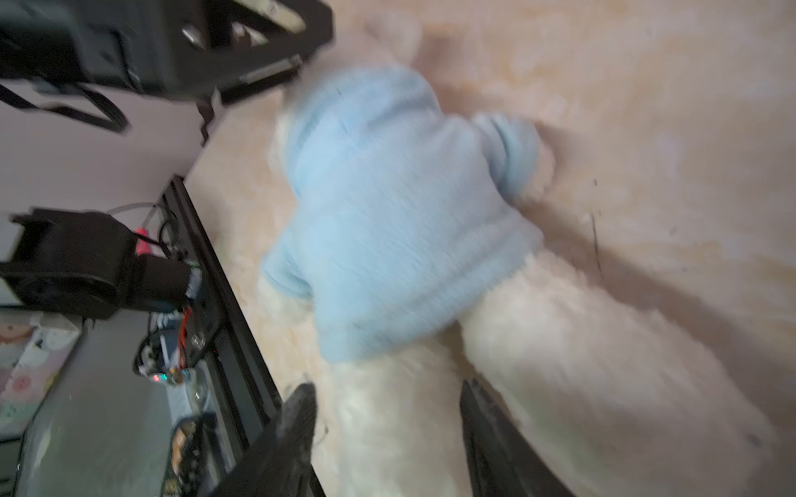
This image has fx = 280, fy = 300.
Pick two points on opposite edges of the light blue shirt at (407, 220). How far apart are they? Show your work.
Actual span ≈ 13.0 cm
Edges: (381, 353), (433, 93)
Span in pixels = √((433 − 381)² + (353 − 93)²) = 265 px
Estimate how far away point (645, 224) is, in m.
0.15
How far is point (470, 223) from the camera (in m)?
0.12
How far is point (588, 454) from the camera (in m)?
0.09
